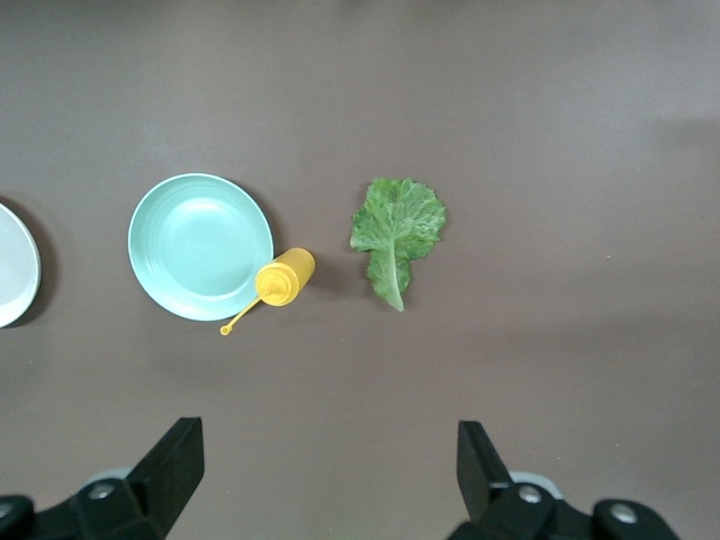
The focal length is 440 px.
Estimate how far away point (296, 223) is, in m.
0.596
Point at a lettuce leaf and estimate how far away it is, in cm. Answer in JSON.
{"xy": [397, 231], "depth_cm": 57.2}
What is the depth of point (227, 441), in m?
0.663
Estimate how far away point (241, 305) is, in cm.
59.8
